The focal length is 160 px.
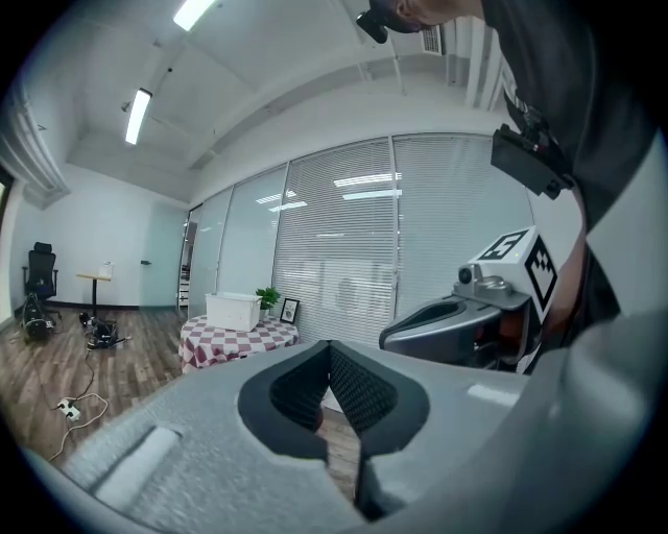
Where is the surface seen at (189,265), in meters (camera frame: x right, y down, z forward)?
(-3.307, 0.031, 2.984)

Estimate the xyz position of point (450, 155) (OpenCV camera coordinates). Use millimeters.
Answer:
(978, -885, 952)

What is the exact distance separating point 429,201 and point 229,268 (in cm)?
225.5

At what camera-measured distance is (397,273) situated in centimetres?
104.2

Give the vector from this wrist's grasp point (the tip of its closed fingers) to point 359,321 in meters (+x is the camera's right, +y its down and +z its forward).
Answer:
(0.205, 0.370, 0.997)

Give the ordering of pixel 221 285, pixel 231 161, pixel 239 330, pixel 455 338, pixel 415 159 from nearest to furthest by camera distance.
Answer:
pixel 455 338 → pixel 239 330 → pixel 415 159 → pixel 221 285 → pixel 231 161

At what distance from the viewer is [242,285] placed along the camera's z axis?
5.505ft

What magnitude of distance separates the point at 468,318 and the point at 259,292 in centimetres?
131.1

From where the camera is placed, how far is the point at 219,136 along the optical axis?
79.34 inches

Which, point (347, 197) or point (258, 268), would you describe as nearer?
point (347, 197)

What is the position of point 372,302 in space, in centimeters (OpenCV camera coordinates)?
(29.7, 27.8, 108.9)

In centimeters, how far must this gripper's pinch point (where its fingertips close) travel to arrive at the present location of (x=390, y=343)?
4.5

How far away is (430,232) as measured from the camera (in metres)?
0.982

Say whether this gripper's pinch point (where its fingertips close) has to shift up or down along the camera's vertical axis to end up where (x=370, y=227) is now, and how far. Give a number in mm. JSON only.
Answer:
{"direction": "up", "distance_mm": 330}

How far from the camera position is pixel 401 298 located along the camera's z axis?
3.316 feet

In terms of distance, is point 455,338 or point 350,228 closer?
point 455,338

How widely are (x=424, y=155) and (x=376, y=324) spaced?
1.405m

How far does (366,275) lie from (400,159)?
40.33 inches

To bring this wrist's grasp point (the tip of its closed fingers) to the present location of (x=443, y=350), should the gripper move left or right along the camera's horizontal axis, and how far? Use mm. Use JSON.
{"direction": "right", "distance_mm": 81}

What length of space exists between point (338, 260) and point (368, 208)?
0.479 metres

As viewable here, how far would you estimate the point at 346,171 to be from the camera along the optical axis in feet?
4.309

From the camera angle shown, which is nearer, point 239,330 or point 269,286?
point 239,330

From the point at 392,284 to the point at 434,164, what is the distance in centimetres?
102.3

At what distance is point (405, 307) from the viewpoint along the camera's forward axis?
0.989m

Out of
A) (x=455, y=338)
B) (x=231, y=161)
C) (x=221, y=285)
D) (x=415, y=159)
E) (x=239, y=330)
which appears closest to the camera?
(x=455, y=338)

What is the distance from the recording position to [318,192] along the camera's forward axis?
1402mm

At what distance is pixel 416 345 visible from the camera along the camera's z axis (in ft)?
0.355
